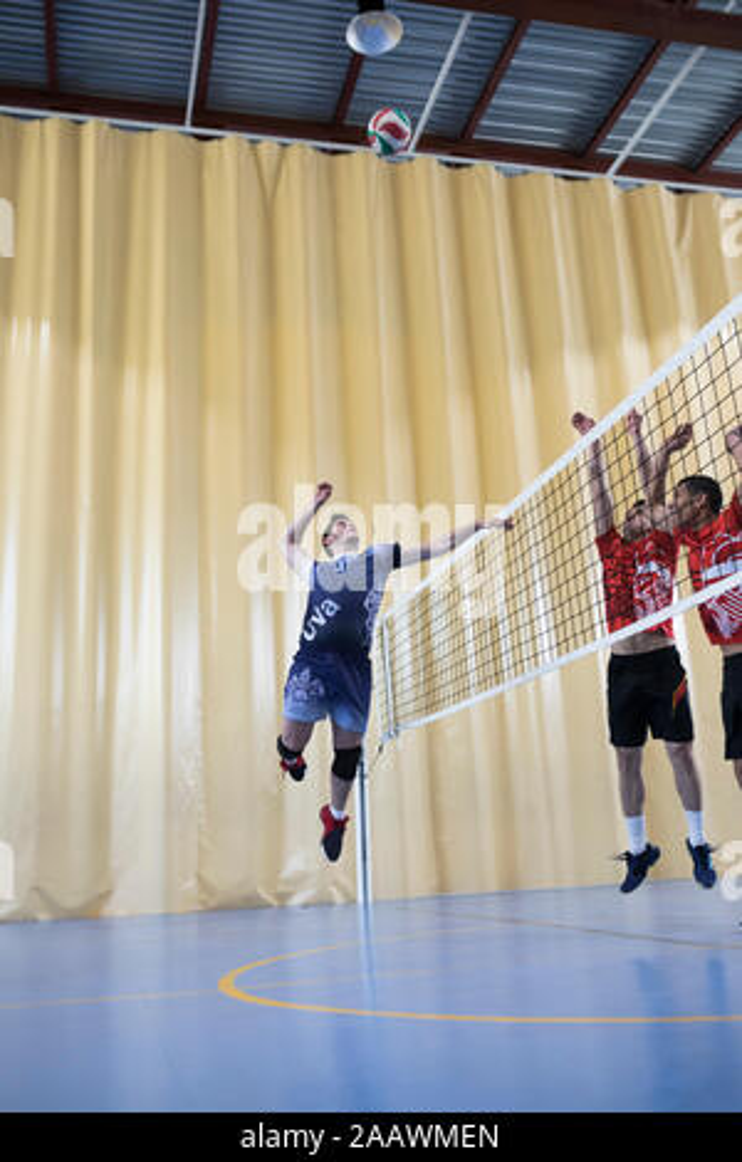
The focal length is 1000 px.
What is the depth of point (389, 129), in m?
6.117
